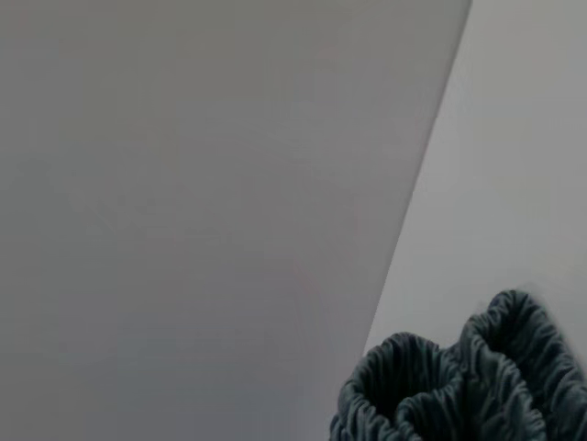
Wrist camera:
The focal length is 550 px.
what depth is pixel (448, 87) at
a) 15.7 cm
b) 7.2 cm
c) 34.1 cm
c
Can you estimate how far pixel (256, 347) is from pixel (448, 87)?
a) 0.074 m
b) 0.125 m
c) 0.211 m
c
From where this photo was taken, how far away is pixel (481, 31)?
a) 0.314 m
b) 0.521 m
a
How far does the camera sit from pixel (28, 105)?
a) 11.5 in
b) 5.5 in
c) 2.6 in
a
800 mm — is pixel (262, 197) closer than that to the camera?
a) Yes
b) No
a
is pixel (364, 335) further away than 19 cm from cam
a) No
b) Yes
b
